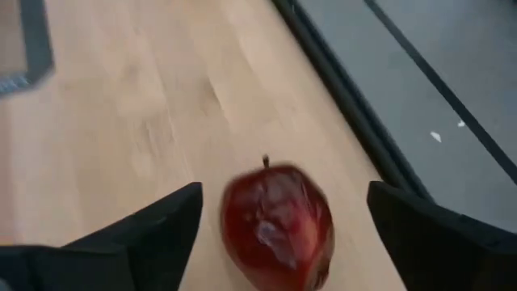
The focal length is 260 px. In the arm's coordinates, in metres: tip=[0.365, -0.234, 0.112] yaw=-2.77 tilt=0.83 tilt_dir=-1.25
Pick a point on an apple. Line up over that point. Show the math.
Apple: at (278, 230)
Spot straight below the gripper: (273, 214)
Offset right in the picture ≈ 0.003 m
Offset up in the picture ≈ -0.009 m
Picture right, in the arm's axes = (cos(yaw), sin(yaw)) = (cos(-2.77), sin(-2.77)) = (-0.932, -0.363)
Picture up, in the arm's axes = (-sin(yaw), cos(yaw)) = (0.363, -0.932)
Move = offset right × picture right + offset up × picture up = 0.003 × (-0.932, -0.363) + (-0.009) × (0.363, -0.932) = (-0.006, 0.007) m
Target = tip + move = (0.365, -0.234) + (-0.006, 0.007) = (0.359, -0.227) m
Distance to move = √((-0.006)² + 0.007²) = 0.009 m
Lined up before the move (within 0.02 m)? 0.009 < 0.02, so yes
